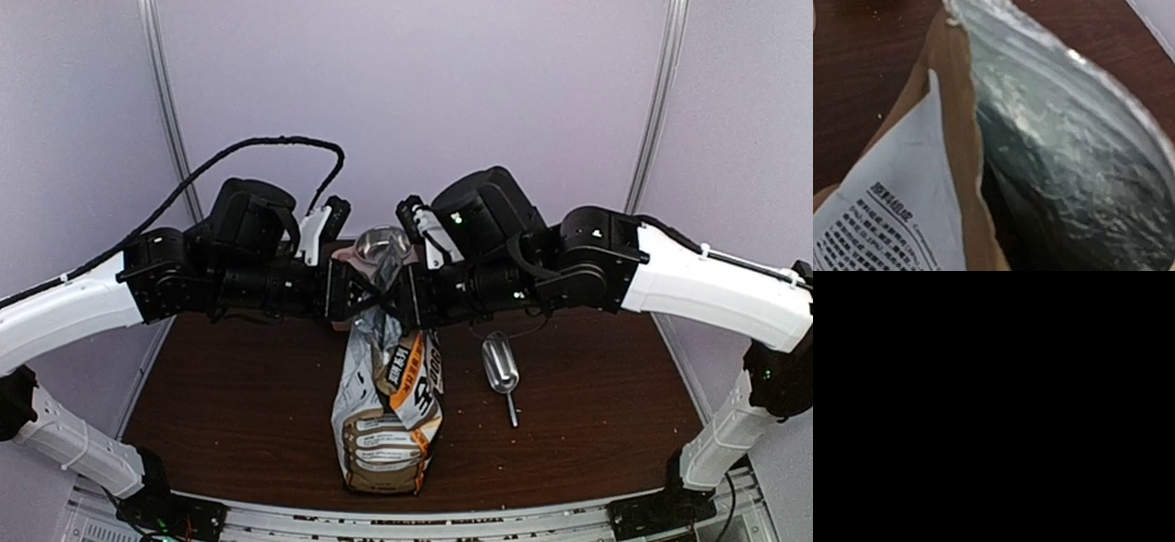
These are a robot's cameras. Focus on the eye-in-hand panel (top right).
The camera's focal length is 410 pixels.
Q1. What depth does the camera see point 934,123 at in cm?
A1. Roughly 12 cm.

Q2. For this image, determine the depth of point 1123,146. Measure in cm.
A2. Roughly 11 cm.

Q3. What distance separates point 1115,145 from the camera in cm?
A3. Roughly 11 cm.

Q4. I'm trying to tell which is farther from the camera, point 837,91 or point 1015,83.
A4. Point 837,91.

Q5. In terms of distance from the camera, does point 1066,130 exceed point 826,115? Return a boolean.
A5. False

